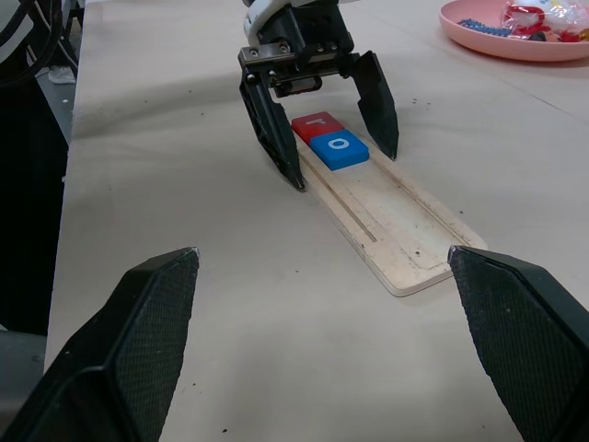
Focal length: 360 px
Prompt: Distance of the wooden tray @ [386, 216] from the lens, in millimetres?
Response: 205

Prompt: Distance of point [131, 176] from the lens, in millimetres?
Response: 250

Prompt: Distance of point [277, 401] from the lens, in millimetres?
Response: 137

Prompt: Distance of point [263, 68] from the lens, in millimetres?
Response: 222

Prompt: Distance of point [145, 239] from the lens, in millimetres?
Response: 204

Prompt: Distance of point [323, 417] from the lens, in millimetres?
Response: 130

